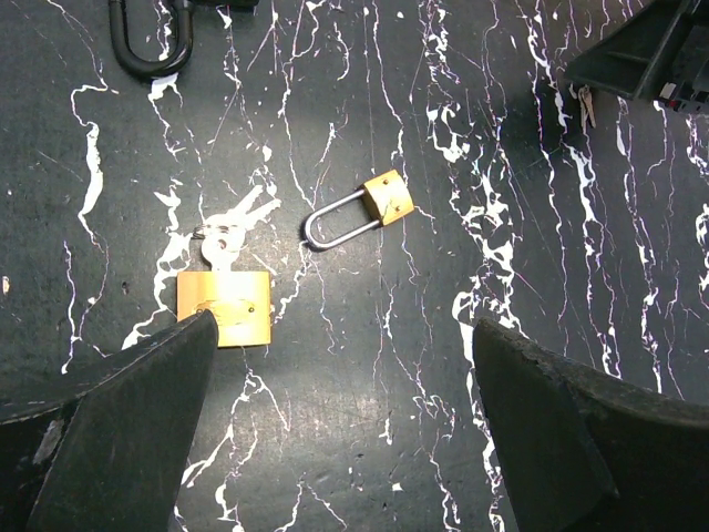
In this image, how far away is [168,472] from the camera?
11.1 cm

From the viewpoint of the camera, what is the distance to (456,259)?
0.300 m

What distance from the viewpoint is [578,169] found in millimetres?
354

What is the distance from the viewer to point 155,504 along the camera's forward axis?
0.340 ft

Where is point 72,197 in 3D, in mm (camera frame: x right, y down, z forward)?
(-138, -36, 217)

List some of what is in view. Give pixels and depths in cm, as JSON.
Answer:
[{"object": "long silver shackle", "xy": [340, 204], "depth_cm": 26.4}]

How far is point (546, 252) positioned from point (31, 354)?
0.333 metres

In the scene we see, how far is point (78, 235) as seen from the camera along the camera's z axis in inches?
8.51

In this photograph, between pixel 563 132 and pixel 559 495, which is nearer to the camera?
pixel 559 495

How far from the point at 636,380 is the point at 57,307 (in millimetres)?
414

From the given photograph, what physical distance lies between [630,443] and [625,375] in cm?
34.7

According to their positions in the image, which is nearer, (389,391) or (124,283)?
(124,283)

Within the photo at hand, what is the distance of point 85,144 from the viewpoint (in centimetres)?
22.1

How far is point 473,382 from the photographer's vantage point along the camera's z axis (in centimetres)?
29.5

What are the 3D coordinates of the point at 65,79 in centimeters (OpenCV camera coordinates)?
(-14.4, -9.8, 22.1)

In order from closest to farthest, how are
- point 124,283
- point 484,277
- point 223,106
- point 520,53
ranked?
point 124,283
point 223,106
point 484,277
point 520,53

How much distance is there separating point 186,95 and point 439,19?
0.194 m

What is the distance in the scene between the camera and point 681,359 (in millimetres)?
380
